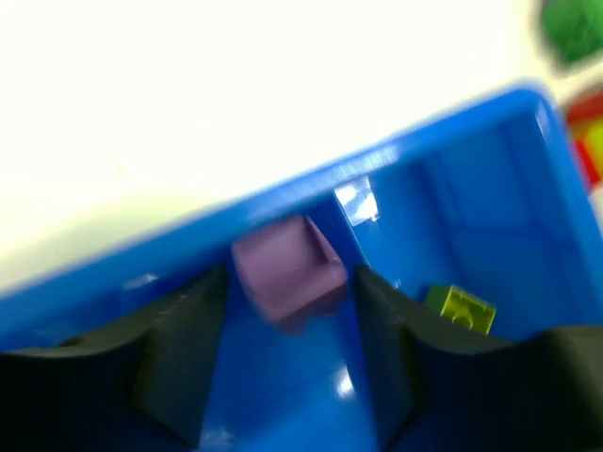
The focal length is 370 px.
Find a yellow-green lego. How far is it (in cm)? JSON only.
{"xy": [461, 309], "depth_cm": 19.6}
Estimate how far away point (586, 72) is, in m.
0.254
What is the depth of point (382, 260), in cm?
20.8
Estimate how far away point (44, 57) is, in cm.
17.3
